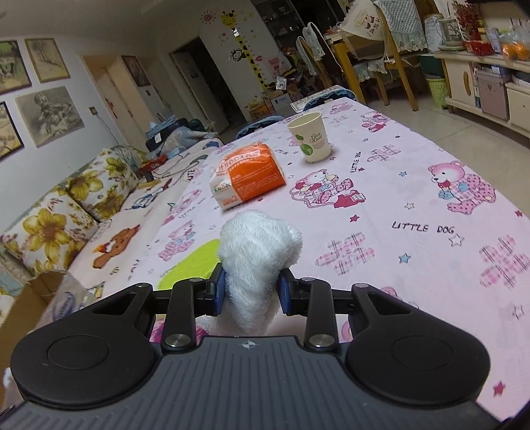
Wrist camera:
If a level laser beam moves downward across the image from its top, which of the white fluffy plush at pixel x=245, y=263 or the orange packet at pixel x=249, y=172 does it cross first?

the orange packet

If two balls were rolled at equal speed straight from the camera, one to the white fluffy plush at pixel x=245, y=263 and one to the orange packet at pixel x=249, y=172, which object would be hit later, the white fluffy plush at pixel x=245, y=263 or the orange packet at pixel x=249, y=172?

the orange packet

